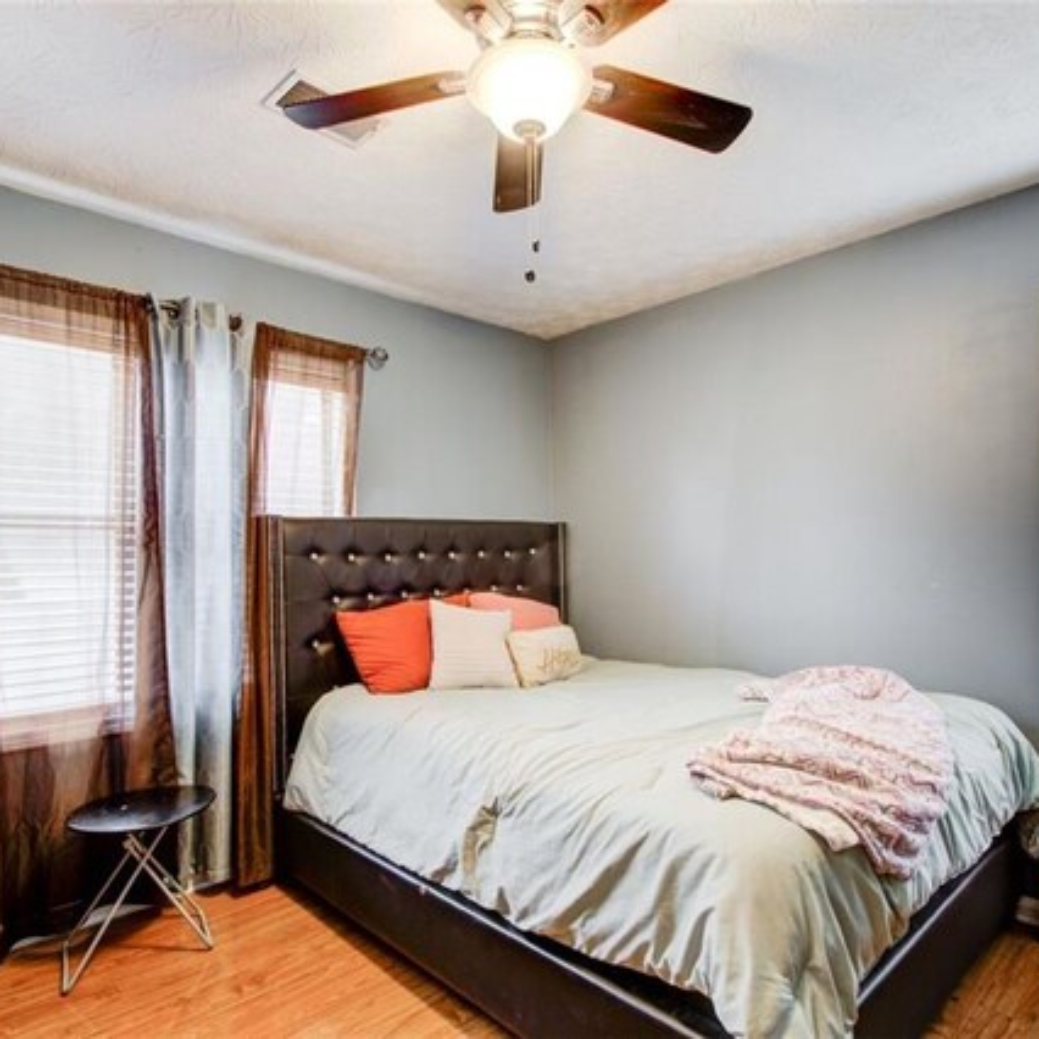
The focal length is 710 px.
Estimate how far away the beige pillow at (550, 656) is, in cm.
296.5
